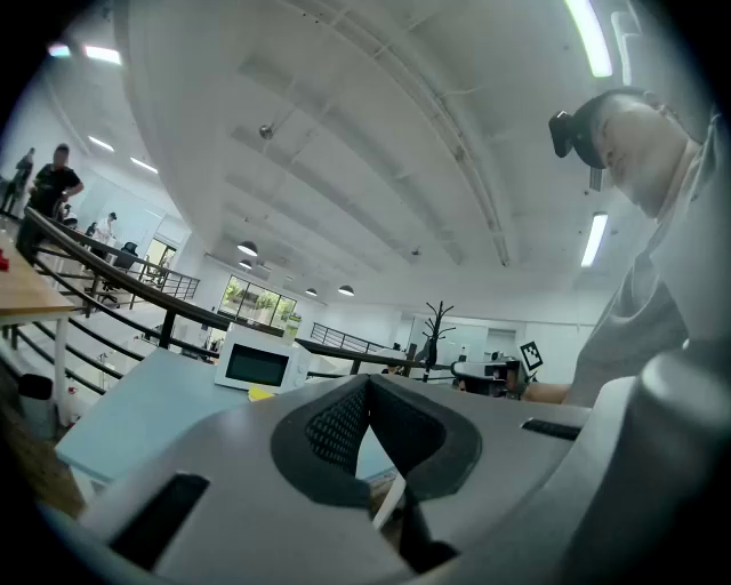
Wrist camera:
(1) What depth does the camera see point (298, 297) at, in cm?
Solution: 714.2 cm
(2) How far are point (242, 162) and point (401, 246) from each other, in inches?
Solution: 172.2 in
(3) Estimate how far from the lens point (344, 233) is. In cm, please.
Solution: 468.2 cm
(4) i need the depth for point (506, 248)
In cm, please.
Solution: 285.2 cm
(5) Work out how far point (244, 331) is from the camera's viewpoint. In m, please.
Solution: 0.768 m
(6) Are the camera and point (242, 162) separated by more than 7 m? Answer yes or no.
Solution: no
